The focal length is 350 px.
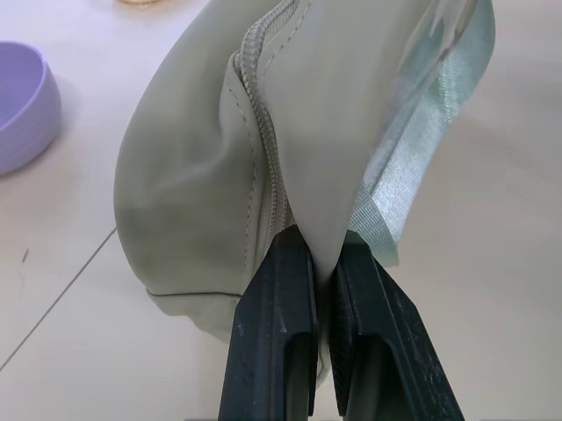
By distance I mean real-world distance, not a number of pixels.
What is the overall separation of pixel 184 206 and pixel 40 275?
0.662 ft

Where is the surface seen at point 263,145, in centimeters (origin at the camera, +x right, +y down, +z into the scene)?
(-0.5, -1.8, 9.2)

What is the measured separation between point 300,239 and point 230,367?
0.096ft

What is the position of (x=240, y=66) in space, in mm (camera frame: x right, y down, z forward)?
(-11, -38, 90)

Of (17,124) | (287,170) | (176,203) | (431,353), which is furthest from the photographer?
(17,124)

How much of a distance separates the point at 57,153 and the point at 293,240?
0.30 metres

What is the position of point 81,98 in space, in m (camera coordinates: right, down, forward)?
(-0.191, -0.109, 0.329)

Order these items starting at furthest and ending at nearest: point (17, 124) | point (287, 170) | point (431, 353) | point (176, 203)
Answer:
point (17, 124)
point (176, 203)
point (287, 170)
point (431, 353)

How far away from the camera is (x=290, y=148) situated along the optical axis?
0.08 metres

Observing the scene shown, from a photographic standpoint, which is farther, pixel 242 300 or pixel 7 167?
pixel 7 167

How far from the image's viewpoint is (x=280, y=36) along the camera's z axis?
0.286 ft

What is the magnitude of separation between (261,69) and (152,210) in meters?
0.05

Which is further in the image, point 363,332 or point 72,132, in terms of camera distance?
point 72,132

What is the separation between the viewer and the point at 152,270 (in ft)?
0.40

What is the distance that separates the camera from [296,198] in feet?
0.26

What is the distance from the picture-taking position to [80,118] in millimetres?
315

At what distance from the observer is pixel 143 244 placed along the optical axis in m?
0.11

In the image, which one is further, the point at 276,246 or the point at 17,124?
the point at 17,124

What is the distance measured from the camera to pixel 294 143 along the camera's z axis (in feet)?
0.25

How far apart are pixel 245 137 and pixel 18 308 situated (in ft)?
0.77

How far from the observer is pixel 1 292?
23.8 centimetres

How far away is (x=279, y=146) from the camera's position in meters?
0.08

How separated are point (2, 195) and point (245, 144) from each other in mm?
289
